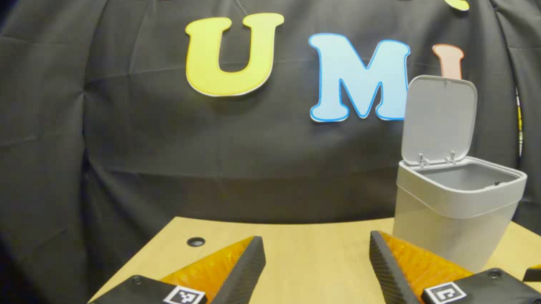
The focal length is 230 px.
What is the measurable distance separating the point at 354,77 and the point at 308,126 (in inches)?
9.11

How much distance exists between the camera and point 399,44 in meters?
0.60

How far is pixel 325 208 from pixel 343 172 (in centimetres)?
15.5

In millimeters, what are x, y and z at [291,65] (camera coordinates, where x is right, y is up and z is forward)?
(58, 308, 668)

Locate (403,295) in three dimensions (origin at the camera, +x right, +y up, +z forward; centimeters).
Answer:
(5.0, -7.0, 6.5)

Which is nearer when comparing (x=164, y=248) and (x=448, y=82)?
(x=448, y=82)

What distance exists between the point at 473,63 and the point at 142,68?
4.204 feet

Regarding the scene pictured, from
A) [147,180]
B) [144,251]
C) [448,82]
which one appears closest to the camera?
[448,82]

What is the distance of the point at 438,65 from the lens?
59.4 cm

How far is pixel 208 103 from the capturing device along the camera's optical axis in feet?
2.37

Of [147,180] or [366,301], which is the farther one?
[147,180]

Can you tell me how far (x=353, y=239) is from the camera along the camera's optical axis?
0.63m

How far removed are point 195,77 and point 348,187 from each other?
66.2 cm

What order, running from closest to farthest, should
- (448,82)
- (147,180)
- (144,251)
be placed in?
(448,82) < (144,251) < (147,180)

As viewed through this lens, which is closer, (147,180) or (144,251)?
(144,251)

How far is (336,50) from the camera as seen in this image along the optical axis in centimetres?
64.1

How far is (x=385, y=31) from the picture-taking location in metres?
0.60

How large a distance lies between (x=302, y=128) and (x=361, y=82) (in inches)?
9.96

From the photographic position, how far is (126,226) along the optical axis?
0.88 metres

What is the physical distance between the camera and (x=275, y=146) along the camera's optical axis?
28.52 inches

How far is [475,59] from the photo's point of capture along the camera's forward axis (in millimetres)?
553

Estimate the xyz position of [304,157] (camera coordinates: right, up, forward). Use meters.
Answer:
(0.106, -0.018, 0.719)

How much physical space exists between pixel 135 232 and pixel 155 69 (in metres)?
0.80
